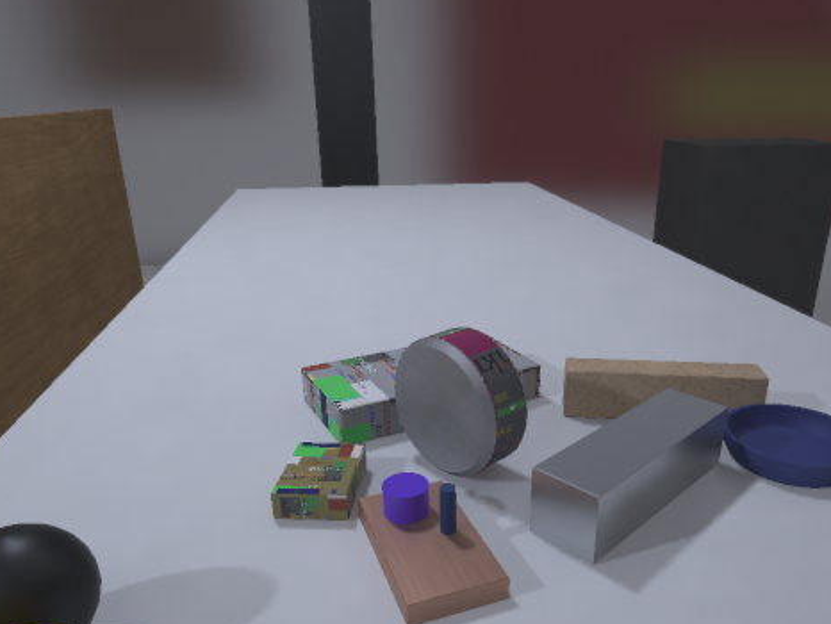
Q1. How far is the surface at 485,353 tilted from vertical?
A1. About 59 degrees

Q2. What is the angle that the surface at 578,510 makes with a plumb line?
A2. About 0 degrees

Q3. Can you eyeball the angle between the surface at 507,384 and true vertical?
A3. About 31 degrees

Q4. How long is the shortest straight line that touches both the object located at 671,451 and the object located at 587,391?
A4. About 0.03 m

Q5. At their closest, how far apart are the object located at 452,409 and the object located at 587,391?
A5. About 0.08 m

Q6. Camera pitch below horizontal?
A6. About 18 degrees

